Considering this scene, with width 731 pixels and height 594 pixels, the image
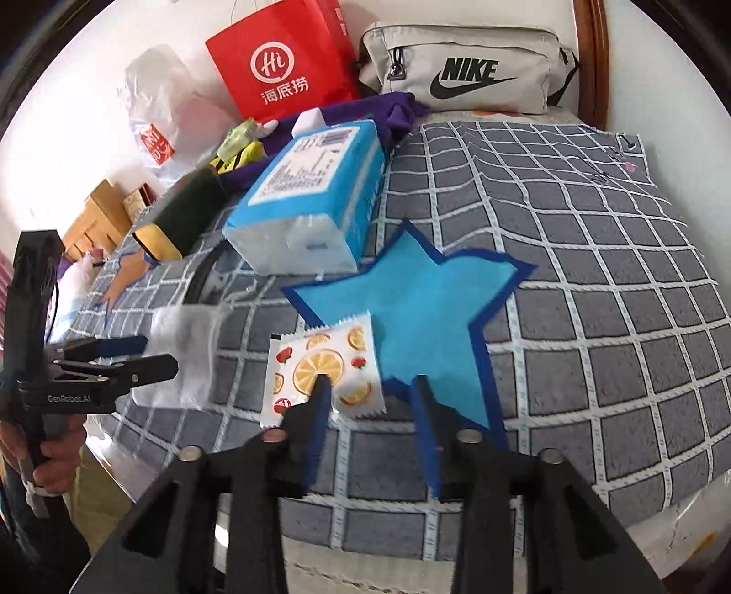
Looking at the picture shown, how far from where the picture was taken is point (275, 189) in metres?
0.178

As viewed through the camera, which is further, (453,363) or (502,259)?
(502,259)

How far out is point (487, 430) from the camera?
114 mm

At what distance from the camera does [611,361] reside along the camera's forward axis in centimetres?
11.0

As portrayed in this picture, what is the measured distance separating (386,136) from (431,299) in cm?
19.7

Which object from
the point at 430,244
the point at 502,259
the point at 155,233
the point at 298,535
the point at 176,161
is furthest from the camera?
the point at 176,161

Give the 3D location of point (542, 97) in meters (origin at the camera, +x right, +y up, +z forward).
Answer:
(0.282, 0.352, 0.296)

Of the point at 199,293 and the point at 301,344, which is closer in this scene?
the point at 301,344

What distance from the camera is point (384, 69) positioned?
34.1 cm

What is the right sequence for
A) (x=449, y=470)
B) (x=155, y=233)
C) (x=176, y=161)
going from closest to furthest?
(x=449, y=470)
(x=155, y=233)
(x=176, y=161)

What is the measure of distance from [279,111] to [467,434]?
564 millimetres

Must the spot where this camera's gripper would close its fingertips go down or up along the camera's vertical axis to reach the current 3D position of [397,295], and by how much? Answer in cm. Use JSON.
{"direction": "up", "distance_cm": 4.5}

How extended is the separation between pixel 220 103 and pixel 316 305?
640 mm

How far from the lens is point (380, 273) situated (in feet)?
0.595

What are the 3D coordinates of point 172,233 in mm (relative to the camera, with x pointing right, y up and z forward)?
(-226, 88, 253)

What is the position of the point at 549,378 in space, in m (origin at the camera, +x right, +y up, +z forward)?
(0.089, -0.034, 0.118)

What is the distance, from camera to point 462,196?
0.680 feet

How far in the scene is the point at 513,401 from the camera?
0.118 m

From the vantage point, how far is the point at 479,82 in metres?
0.299

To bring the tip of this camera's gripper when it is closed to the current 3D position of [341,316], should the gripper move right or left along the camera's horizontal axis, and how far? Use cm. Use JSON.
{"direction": "left", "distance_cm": 1.9}

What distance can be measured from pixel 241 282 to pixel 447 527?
223 millimetres

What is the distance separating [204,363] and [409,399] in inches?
5.86

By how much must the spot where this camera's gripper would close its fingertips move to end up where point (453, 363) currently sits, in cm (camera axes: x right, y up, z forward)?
(4.0, 1.0, 0.6)

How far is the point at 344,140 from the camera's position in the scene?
0.203 m

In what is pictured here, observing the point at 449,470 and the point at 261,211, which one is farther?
the point at 261,211

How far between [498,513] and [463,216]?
0.622 ft

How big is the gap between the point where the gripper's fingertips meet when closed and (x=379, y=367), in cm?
1.5
